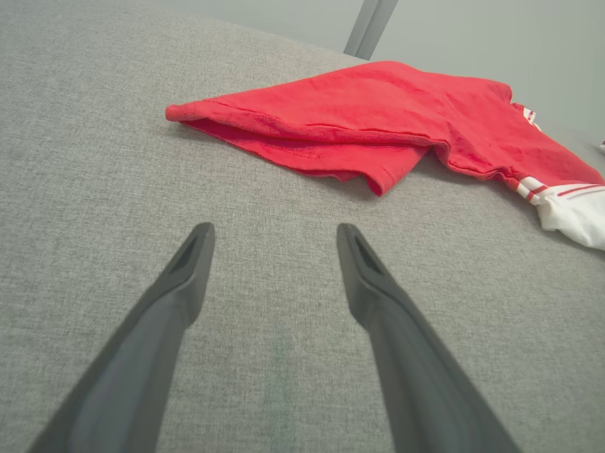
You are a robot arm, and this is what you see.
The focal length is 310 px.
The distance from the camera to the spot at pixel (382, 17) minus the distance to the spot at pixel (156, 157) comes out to 51.5 cm.
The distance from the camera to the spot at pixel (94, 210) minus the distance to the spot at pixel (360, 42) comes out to -57.8 cm.
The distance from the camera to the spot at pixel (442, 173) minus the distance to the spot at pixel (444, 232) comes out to 4.0 cm.
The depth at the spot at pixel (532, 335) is 19.6 cm.
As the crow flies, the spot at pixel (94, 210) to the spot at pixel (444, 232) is 21.1 cm.
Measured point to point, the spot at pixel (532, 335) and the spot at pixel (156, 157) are 24.7 cm apart.
